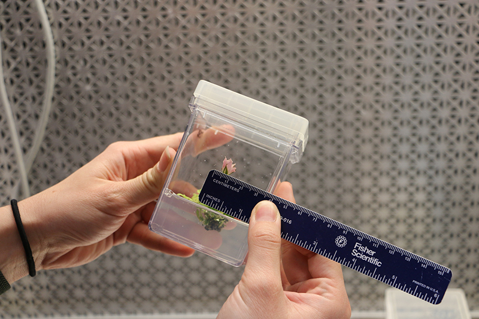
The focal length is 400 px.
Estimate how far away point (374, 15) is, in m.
0.342
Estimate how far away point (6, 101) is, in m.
0.360
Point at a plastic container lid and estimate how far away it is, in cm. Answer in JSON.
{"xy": [254, 113], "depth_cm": 23.8}
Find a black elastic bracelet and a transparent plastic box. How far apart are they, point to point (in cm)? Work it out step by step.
Black elastic bracelet: pixel (23, 238), depth ≈ 27.0 cm
Transparent plastic box: pixel (208, 151), depth ≈ 25.5 cm
Offset across the image ≈ 13.9 cm
Depth offset = 27.0 - 25.5 = 1.5 cm
Straight-line distance = √(offset across the image² + depth offset²) = √(13.9² + 1.5²) = 14.0 cm
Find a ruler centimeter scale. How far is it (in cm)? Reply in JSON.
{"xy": [332, 238], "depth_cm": 23.9}
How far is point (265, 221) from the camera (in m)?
0.223
